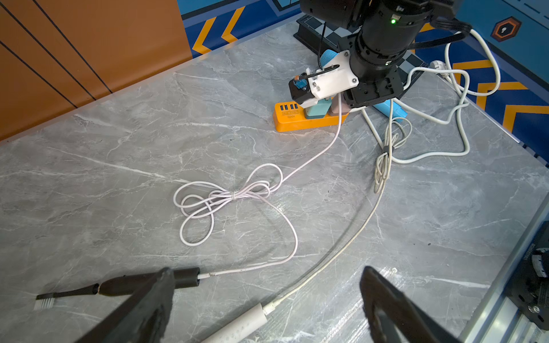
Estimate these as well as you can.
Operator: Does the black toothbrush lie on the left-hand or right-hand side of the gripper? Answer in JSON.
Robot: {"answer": "left"}
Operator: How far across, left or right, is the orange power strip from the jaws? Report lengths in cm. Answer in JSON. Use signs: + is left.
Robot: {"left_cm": -4.5}
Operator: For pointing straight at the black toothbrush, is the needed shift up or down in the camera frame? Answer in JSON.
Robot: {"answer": "down"}
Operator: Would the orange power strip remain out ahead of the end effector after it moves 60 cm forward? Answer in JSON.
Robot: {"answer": false}
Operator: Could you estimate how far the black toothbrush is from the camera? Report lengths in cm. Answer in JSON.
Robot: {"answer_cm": 27.4}
